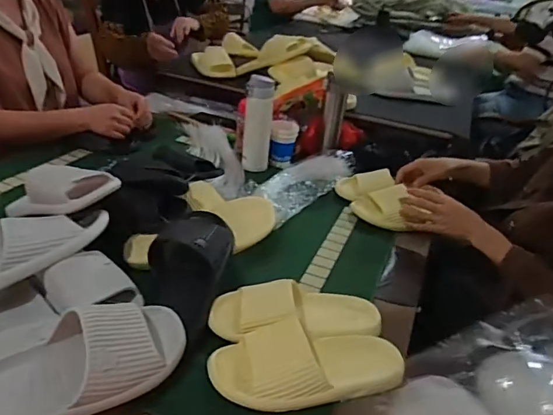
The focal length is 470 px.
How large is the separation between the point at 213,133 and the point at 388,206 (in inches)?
22.92

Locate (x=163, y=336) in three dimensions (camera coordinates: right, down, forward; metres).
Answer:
(-0.144, 0.165, 0.601)

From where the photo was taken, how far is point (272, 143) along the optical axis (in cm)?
118.8

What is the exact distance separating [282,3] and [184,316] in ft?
7.695

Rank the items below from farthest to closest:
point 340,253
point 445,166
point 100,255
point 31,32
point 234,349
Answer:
point 31,32 → point 445,166 → point 340,253 → point 100,255 → point 234,349

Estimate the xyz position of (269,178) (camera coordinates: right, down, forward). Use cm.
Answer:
(-1.6, -6.8, 109.3)

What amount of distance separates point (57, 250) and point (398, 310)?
52.6 centimetres

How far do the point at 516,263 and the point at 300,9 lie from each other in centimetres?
222.1

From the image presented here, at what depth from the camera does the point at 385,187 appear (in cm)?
102.7

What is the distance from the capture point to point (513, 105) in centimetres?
217.4

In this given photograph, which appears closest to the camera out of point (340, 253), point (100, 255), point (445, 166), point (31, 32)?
point (100, 255)

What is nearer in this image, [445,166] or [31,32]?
[445,166]

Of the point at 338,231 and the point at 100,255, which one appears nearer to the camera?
the point at 100,255

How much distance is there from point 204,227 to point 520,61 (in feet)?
7.152

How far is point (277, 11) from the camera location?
263.2 centimetres

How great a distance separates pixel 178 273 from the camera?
2.229 feet

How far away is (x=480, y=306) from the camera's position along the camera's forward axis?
102.7 cm

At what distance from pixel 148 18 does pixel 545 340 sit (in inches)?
70.05

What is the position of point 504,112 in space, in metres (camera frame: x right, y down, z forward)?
(1.056, -0.440, 2.180)

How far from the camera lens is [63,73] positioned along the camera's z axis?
4.215 feet

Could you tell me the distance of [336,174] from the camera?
117.3cm

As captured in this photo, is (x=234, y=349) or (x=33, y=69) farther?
(x=33, y=69)

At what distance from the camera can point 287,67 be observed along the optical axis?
4.619ft
